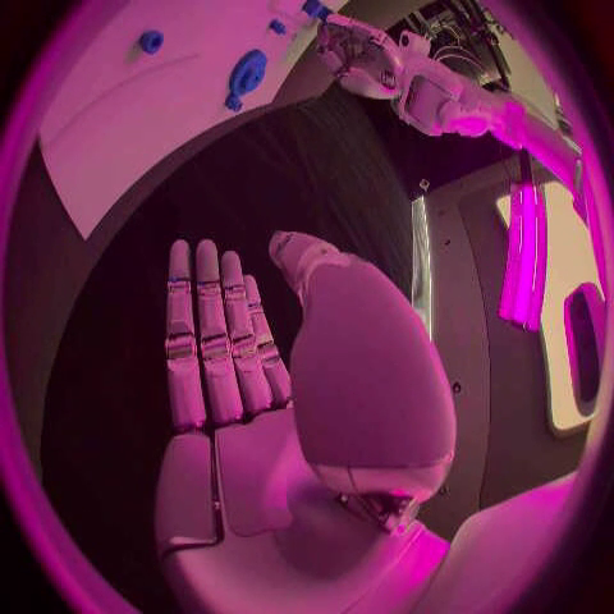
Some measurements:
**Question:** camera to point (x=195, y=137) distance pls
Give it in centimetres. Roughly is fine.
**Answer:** 17

